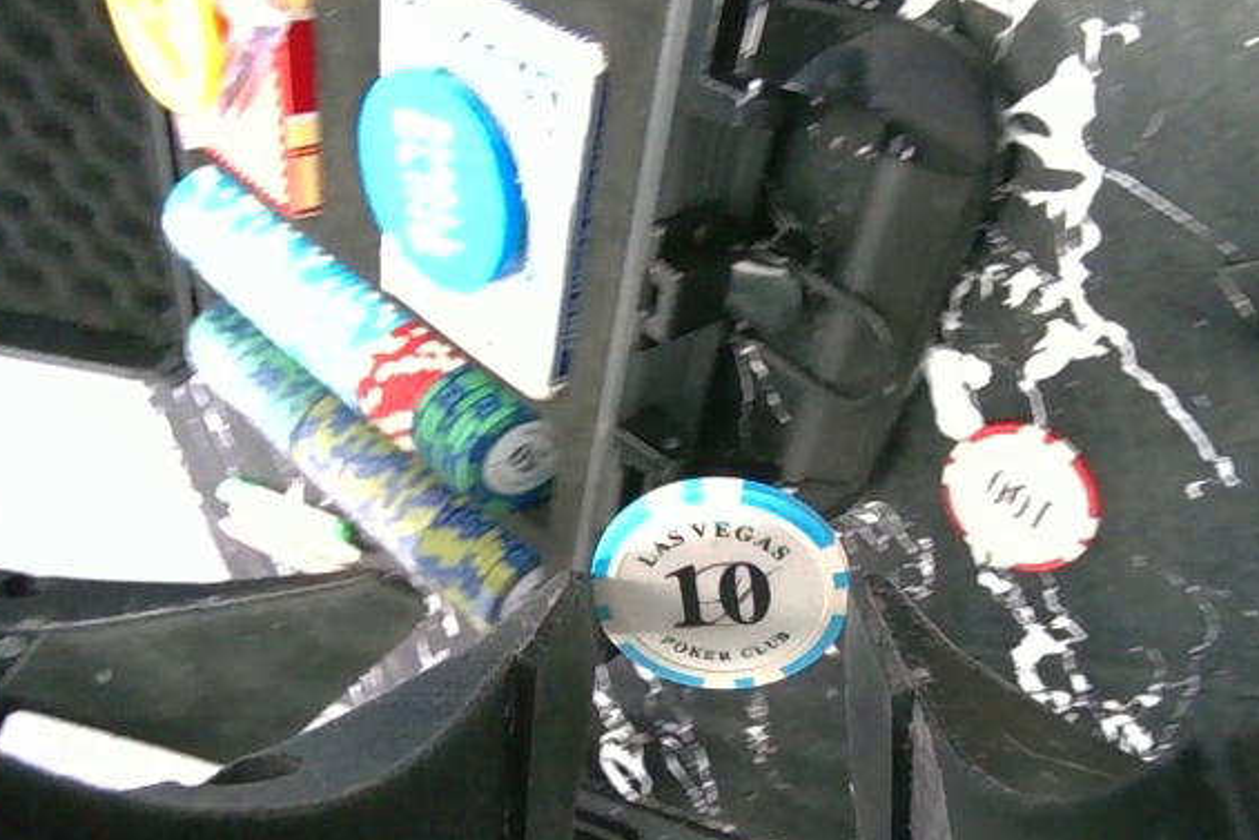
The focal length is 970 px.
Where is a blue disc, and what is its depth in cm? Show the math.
Position in the image: (431, 137)
Opposite edges: (405, 72), (477, 287)
Size in pixels = √((477 − 405)² + (287 − 72)²) = 227 px
Physical size ≈ 4.8 cm
Depth = focal length × physical size / size in pixels = 970 × 4.8 / 227 = 20.5 cm
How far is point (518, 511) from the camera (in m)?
0.293
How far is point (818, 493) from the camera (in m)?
0.257
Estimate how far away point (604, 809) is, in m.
0.454
